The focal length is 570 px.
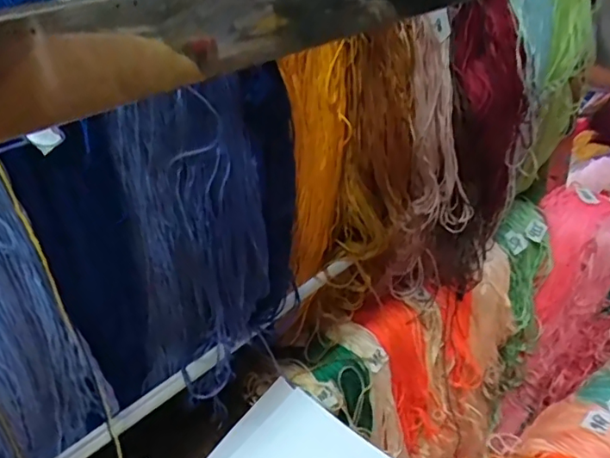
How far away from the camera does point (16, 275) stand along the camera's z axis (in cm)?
23.4

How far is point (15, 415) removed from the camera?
255mm

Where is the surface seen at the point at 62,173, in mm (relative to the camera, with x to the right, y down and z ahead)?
(-98, -22, 229)

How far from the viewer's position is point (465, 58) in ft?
1.329

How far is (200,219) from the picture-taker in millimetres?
286

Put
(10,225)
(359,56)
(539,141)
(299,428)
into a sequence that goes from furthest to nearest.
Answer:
(539,141) > (299,428) > (359,56) > (10,225)

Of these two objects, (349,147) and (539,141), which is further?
(539,141)

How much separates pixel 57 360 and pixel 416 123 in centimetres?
26.2

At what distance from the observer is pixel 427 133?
39.2 cm

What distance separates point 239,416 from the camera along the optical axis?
394mm

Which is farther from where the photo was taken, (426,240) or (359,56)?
(426,240)

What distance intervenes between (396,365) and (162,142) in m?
0.303

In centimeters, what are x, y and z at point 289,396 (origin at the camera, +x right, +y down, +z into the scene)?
(-1.1, 11.8, 40.0)

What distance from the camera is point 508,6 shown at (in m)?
0.424

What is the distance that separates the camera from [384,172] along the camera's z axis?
0.365 m

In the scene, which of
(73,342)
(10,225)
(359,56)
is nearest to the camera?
(10,225)

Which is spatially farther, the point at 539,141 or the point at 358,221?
the point at 539,141

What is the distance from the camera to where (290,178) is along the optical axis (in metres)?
0.324

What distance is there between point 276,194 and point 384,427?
0.260m

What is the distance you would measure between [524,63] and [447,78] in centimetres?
9.1

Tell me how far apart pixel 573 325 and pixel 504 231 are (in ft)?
0.433

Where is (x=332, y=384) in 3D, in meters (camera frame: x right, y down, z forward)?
(0.020, 0.115, 0.417)

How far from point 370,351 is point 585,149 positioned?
2065 mm
